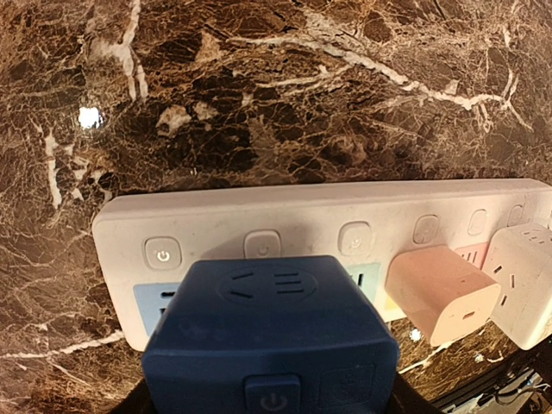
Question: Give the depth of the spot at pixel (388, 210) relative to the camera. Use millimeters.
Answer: That's 127 mm.

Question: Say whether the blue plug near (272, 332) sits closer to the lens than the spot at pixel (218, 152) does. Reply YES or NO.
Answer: YES

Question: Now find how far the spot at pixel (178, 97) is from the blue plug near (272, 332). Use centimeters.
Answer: It comes to 10.8 cm.

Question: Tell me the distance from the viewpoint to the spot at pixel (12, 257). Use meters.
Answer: Roughly 0.133 m.

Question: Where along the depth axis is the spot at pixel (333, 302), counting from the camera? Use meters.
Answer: Maybe 0.075 m.

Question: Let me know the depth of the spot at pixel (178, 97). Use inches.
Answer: About 4.9 in from the camera.

